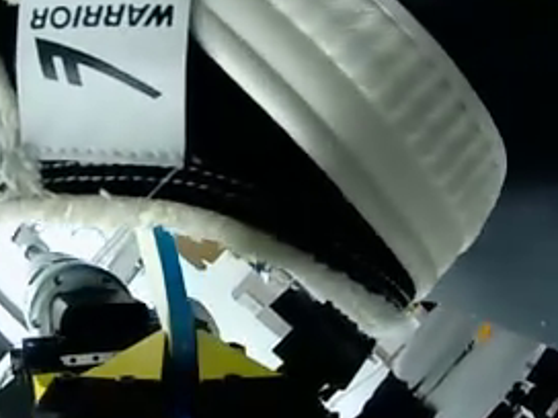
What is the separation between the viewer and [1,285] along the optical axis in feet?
7.65

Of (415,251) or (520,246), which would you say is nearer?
(415,251)

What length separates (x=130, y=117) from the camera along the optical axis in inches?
2.89

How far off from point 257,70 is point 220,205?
0.084ft

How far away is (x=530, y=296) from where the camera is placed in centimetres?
14.0

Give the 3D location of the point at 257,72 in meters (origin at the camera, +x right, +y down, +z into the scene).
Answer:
(-0.003, -0.024, 0.074)

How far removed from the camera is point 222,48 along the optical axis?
0.237ft

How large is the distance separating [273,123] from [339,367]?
2.14m

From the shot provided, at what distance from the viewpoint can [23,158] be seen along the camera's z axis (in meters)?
0.07

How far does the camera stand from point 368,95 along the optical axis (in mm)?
77

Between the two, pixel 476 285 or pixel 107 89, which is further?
pixel 476 285

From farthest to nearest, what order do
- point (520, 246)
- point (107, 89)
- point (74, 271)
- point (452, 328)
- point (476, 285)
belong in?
1. point (452, 328)
2. point (74, 271)
3. point (476, 285)
4. point (520, 246)
5. point (107, 89)

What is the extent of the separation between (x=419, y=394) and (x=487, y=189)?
147.1 cm

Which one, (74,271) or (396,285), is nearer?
(396,285)

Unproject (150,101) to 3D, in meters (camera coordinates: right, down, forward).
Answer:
(-0.022, -0.019, 0.072)

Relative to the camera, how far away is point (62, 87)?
0.07 meters

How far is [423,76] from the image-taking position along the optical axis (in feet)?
0.26

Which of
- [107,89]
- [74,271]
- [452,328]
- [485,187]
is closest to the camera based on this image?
[107,89]

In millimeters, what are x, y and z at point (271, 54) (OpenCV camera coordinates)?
(-1, -27, 74)

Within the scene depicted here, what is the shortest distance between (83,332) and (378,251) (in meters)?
0.23

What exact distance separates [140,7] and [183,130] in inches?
0.93

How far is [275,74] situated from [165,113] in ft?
0.07

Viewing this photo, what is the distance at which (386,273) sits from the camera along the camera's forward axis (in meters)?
0.09
